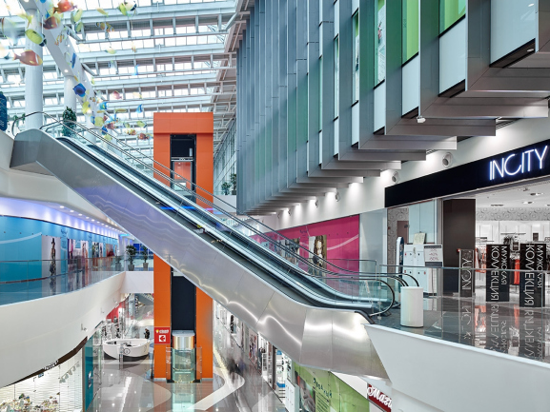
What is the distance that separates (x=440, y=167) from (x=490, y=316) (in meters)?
4.62

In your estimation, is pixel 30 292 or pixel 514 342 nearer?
pixel 514 342

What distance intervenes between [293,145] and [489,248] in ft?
22.1

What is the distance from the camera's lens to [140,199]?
11777 millimetres

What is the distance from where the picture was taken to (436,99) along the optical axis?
7779 mm

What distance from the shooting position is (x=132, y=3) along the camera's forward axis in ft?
56.1

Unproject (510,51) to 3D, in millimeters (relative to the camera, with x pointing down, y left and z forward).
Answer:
(-1769, -2696, 6056)

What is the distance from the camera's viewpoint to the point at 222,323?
43567 mm

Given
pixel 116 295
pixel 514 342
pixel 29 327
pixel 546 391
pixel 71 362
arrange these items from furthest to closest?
pixel 116 295 → pixel 71 362 → pixel 29 327 → pixel 514 342 → pixel 546 391

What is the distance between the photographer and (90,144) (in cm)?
1467

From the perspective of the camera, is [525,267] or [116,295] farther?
[116,295]

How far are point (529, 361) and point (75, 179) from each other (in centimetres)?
1136

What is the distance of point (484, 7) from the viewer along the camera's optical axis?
653 cm

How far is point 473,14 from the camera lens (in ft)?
21.3

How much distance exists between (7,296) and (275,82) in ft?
40.9

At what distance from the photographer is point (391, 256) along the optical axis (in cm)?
1422

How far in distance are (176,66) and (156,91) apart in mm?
4508

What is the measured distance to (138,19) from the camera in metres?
24.5

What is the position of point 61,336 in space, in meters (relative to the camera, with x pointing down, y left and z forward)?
(3.22, 5.26, 12.77)

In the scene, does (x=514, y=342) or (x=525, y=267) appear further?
(x=525, y=267)

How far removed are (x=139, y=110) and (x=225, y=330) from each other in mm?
17221

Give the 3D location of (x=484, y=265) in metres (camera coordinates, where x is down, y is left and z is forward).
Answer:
(1.53, -5.33, 13.42)

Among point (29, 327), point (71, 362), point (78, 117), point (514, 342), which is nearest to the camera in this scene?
point (514, 342)
